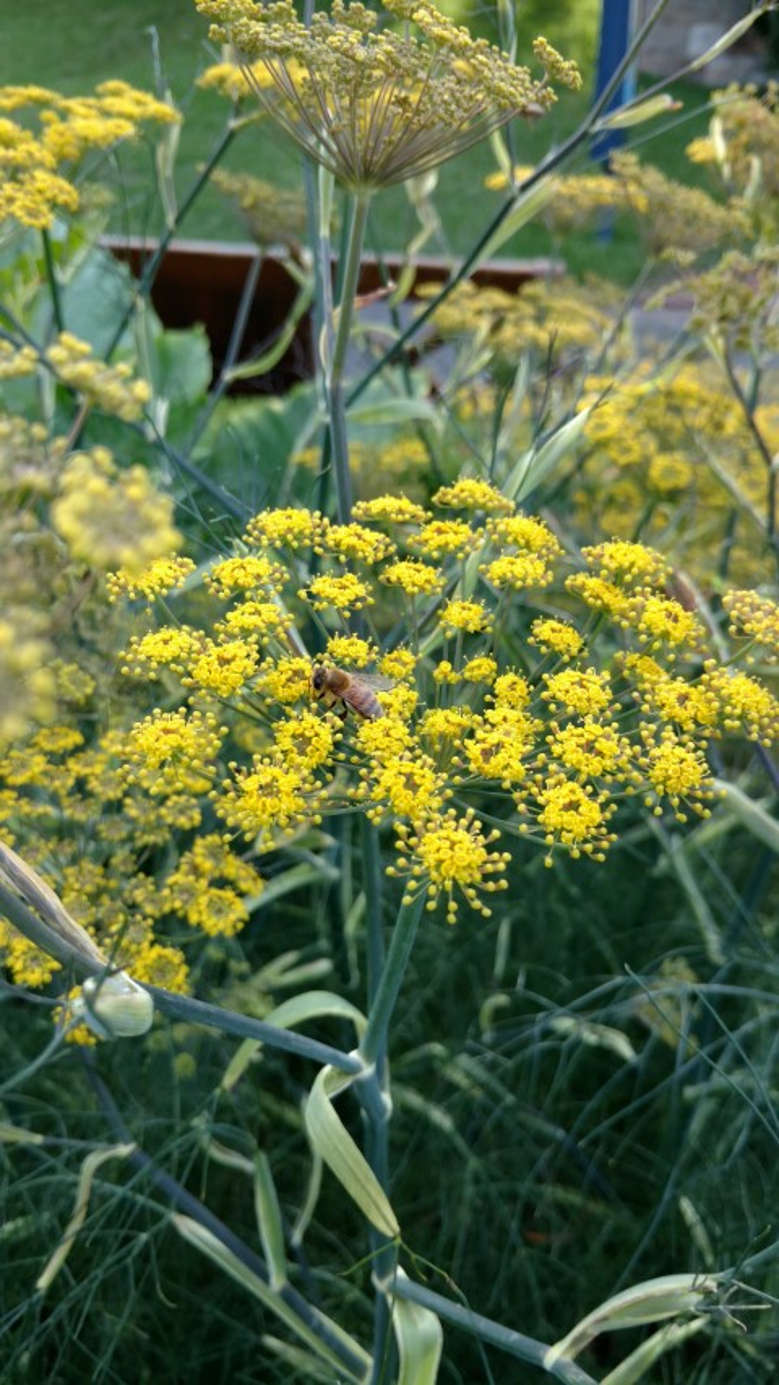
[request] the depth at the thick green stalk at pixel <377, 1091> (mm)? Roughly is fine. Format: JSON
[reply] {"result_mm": 520}
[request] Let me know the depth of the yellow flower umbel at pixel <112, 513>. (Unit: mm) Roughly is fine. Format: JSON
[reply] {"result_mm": 387}
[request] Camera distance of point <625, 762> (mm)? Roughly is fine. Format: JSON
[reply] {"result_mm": 478}
